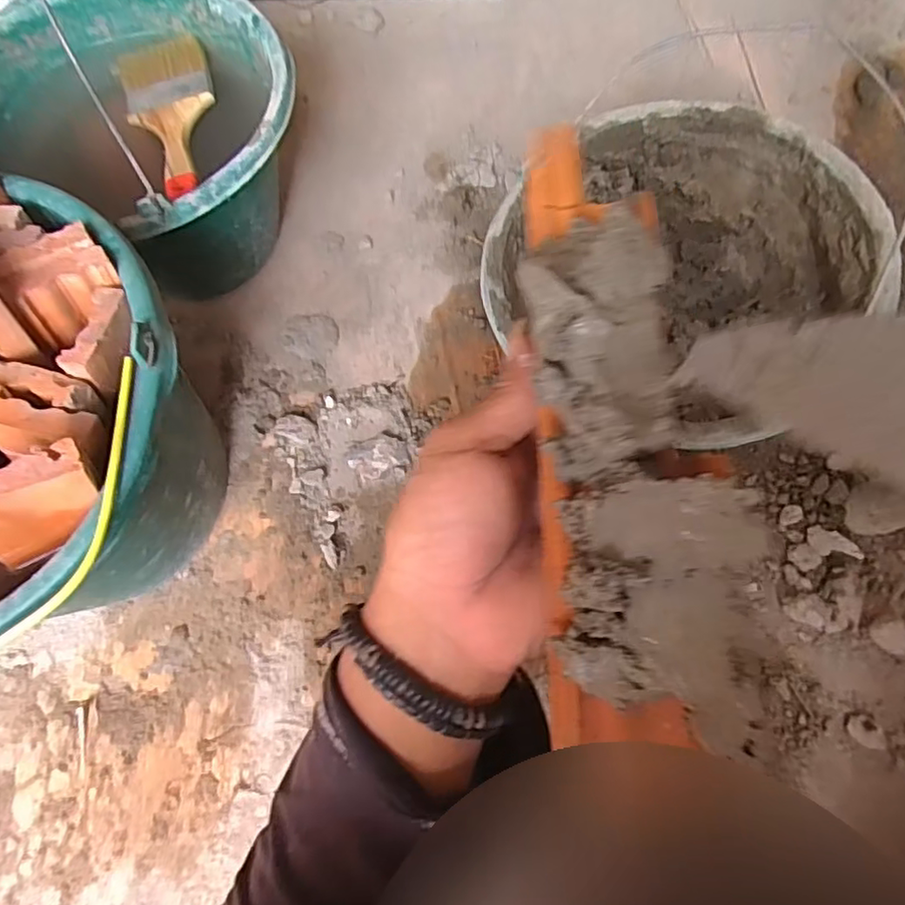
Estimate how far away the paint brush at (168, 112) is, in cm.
52.2
